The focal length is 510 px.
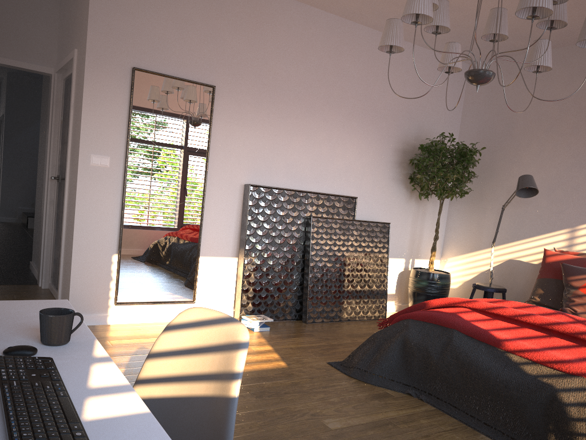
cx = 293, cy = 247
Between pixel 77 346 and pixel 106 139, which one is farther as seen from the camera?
pixel 106 139

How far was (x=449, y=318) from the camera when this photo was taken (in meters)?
3.26

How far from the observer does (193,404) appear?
4.10 ft

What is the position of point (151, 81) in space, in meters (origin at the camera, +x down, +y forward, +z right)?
(-1.30, 3.95, -1.10)

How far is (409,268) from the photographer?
584cm

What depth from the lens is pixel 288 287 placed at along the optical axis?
479cm

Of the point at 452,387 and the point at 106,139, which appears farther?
the point at 106,139

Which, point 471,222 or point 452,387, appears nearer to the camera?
point 452,387

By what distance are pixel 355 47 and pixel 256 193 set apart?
182 centimetres

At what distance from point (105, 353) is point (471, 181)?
15.3 ft

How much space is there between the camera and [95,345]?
4.26 ft

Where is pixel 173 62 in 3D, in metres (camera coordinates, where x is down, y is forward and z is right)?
(-1.47, 4.03, -0.95)

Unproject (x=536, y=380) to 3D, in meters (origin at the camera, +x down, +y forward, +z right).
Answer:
(0.69, 2.65, 1.27)

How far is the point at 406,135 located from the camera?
18.1ft

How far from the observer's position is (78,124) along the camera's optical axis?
3833 mm

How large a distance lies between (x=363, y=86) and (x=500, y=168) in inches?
69.1

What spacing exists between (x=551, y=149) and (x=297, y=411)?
3.84 m

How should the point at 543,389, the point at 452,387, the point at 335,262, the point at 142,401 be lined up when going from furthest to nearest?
the point at 335,262
the point at 452,387
the point at 543,389
the point at 142,401

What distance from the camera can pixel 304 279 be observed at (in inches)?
190

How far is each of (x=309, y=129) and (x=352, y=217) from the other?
39.0 inches

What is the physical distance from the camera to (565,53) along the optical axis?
4.93m

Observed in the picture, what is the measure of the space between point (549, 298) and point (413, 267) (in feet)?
6.08

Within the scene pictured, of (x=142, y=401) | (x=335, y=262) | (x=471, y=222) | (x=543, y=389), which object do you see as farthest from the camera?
(x=471, y=222)
